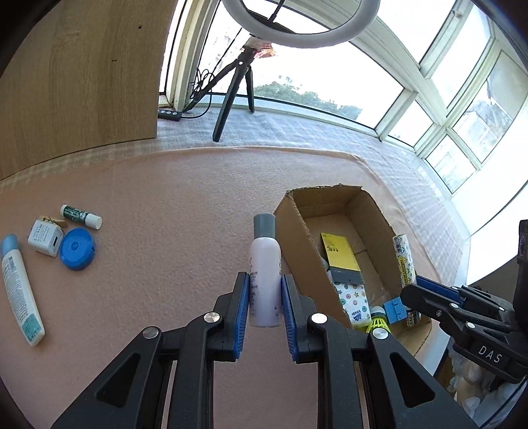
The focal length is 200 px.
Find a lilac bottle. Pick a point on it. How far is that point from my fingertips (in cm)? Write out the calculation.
Where the fingertips would meet: pixel (264, 278), depth ~ 13.1 cm
Lilac bottle: pixel (264, 264), depth ~ 11.6 cm
Ahead = object depth - fingertip depth = 11.6 - 13.1 = -1.5 cm
Right of the fingertips ~ 0.0 cm
Down from the fingertips ~ -1.2 cm
Straight-line distance = sqrt(ahead**2 + right**2 + down**2) = sqrt((-1.5)**2 + 0.0**2 + (-1.2)**2) = 1.9 cm
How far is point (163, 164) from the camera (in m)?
0.275
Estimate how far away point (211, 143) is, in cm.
34.3
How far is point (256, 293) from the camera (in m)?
0.109
